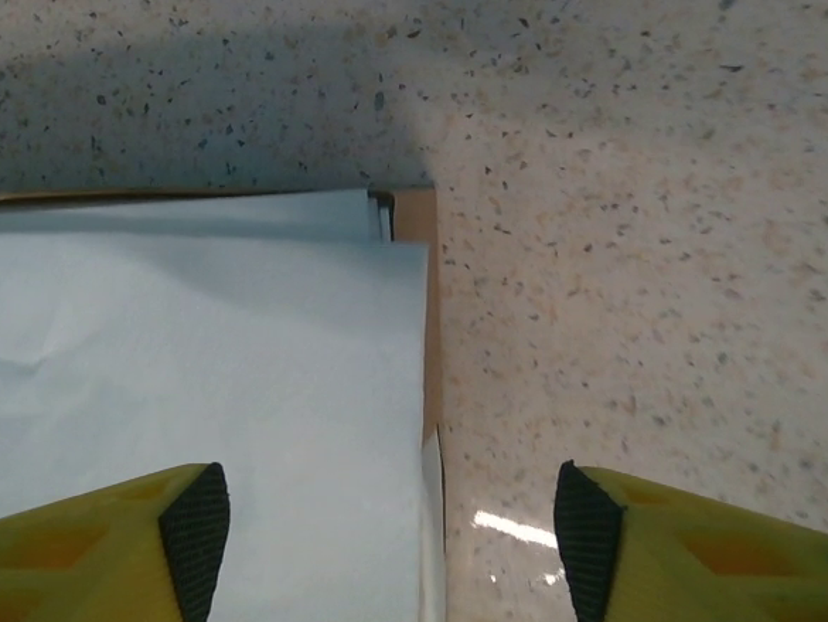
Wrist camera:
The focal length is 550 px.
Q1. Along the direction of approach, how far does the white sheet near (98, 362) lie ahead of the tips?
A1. Around 1.9 inches to go.

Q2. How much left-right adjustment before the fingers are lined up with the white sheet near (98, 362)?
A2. 2.9 inches to the left, more or less.

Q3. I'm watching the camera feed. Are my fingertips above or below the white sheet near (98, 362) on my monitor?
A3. In the image, the fingertips are below the white sheet near (98, 362).

